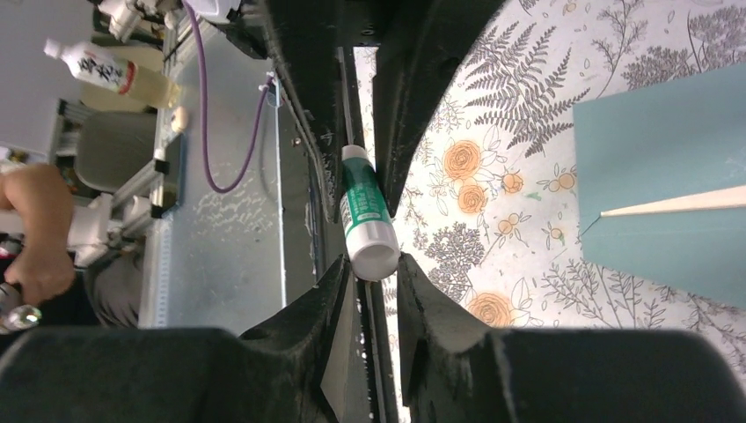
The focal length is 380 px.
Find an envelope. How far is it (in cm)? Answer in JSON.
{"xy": [669, 141], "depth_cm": 26.5}
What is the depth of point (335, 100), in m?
0.125
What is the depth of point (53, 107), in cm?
190.7
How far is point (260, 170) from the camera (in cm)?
58.2
